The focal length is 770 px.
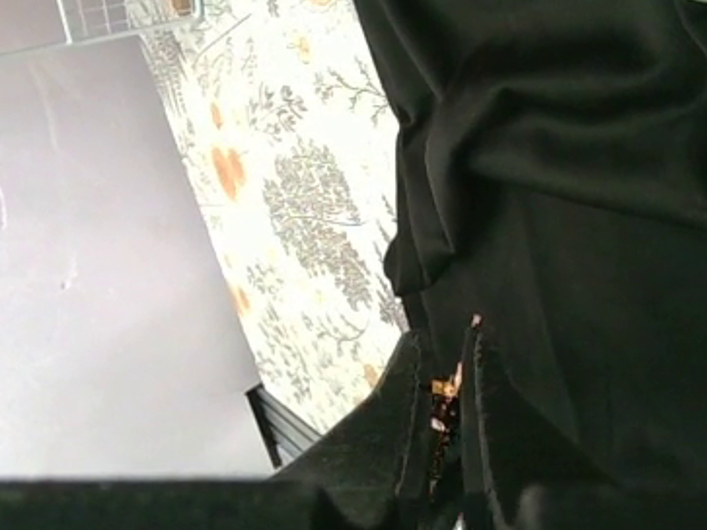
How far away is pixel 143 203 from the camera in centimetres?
73.8

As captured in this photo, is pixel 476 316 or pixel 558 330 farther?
pixel 476 316

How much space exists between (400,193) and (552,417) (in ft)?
0.36

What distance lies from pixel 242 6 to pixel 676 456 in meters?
0.33

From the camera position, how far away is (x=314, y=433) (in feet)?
2.18

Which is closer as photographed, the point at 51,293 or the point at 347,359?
the point at 347,359

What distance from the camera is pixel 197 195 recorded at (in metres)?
0.70

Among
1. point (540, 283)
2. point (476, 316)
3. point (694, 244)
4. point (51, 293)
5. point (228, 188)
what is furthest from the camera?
point (51, 293)

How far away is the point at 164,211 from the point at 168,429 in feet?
0.70

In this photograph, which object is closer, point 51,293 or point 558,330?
point 558,330

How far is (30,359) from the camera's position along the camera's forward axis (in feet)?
2.35

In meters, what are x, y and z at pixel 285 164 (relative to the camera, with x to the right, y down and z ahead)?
(-0.040, -0.061, 0.469)

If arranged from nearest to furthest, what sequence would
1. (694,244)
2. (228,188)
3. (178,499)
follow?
(178,499)
(694,244)
(228,188)

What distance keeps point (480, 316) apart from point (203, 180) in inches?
15.86

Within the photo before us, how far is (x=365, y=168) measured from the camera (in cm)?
37.3

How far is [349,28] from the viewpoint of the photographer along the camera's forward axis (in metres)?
0.33

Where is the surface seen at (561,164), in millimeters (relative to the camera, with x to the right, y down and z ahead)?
(58, -28, 206)

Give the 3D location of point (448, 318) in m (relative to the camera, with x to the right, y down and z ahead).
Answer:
(0.043, 0.024, 0.340)

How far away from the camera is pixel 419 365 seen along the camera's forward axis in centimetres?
12.2

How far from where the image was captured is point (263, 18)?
0.41 meters

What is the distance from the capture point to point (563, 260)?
9.98 inches

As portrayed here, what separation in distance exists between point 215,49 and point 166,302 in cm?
32.3

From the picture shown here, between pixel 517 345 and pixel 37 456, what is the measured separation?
568 millimetres
